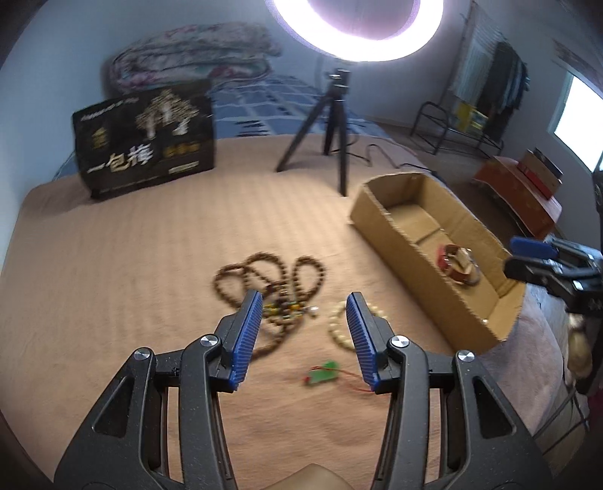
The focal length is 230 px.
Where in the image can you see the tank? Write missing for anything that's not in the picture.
missing
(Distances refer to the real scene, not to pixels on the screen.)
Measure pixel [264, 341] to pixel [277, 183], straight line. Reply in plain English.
Straight line: 24.6 centimetres.
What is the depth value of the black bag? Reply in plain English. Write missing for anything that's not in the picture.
It's 27.0 centimetres away.
